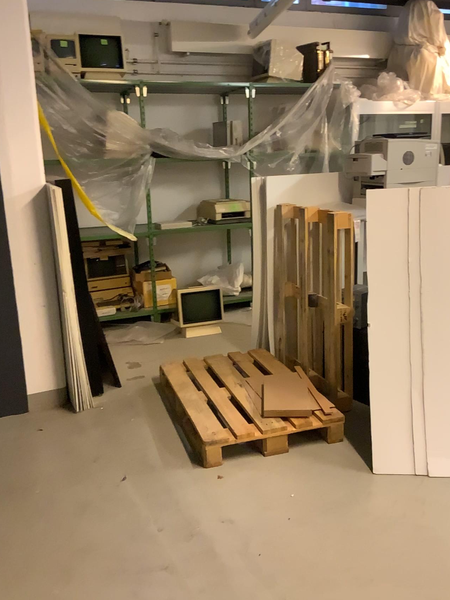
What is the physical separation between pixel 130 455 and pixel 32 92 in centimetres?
211

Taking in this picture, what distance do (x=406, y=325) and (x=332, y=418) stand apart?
0.68 metres

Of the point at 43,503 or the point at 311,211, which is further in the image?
the point at 311,211

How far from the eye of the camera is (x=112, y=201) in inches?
195

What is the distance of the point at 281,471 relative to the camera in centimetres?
280

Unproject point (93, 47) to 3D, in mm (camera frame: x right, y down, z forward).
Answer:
(-1111, -2138, 4711)

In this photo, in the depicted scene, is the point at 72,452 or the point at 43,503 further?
the point at 72,452

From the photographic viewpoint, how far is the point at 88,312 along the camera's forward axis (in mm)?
3559

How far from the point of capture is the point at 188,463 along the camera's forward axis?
9.56 feet

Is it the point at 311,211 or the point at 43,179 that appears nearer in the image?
the point at 43,179

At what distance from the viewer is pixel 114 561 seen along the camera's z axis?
7.39 ft

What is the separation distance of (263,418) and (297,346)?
98cm

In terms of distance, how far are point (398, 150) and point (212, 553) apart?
274cm

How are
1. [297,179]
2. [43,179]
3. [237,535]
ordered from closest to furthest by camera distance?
[237,535] < [43,179] < [297,179]

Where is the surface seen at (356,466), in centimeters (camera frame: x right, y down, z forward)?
(65, 82, 283)

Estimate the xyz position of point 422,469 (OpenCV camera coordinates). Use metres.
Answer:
(0.95, 0.81, 2.74)

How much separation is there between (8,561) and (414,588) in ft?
5.07

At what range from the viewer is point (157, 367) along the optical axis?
412 centimetres

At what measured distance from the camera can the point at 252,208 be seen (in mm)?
3988

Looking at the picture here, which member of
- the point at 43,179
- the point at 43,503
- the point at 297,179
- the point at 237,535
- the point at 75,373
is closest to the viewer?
the point at 237,535

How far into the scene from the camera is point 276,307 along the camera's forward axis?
4164mm

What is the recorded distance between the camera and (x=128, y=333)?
4954 millimetres

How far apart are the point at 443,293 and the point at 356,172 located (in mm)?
1361
